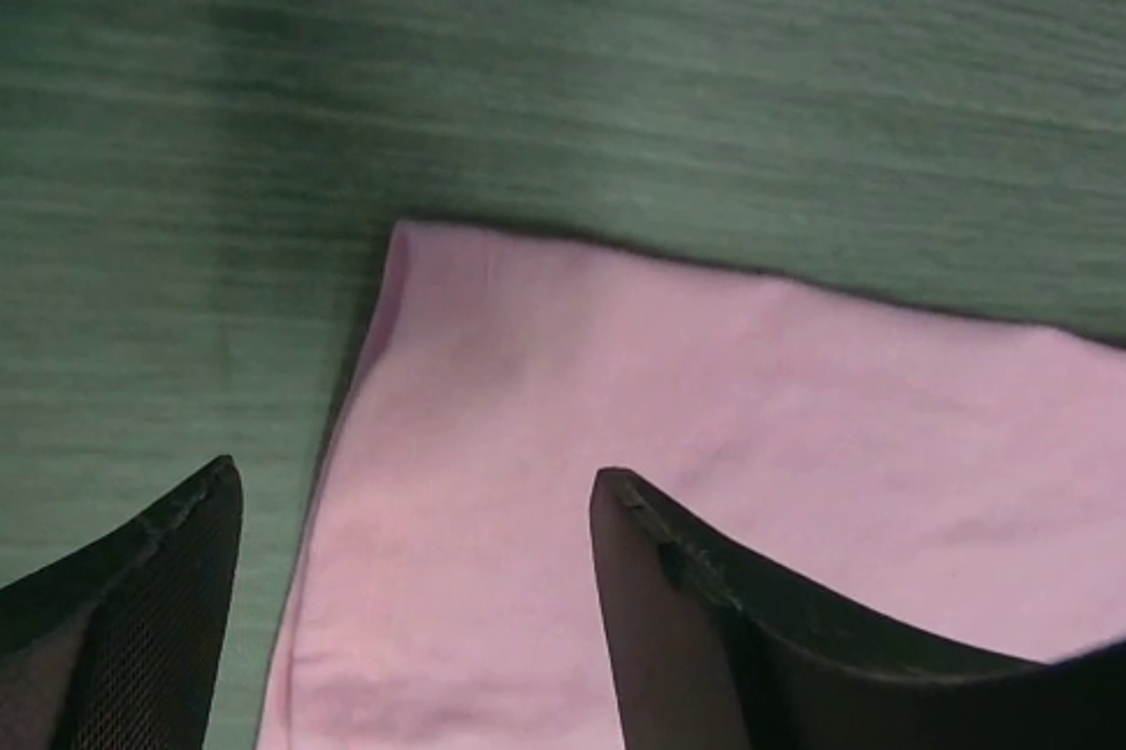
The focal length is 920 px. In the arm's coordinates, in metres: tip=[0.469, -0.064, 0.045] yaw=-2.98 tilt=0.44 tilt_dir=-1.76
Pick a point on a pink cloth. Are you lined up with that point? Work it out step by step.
Pink cloth: at (964, 474)
Where the gripper would land: (401, 399)
Gap right in the image ≈ 0.128 m
Gap up in the image ≈ -0.031 m
Image right, in the arm's axes = (cos(yaw), sin(yaw)) = (cos(-2.98), sin(-2.98)) = (-0.987, -0.161)
Image up, in the arm's axes = (-sin(yaw), cos(yaw)) = (0.161, -0.987)
Move = gap right * image right + gap up * image up = 0.128 * (-0.987, -0.161) + (-0.031) * (0.161, -0.987) = (-0.131, 0.010) m
Target = tip + move = (0.469, -0.064) + (-0.131, 0.010) = (0.338, -0.054) m
Distance to move = sqrt((-0.131)^2 + 0.010^2) = 0.131 m
Lined up (within 0.02 m)? 0.131 >= 0.02, so no
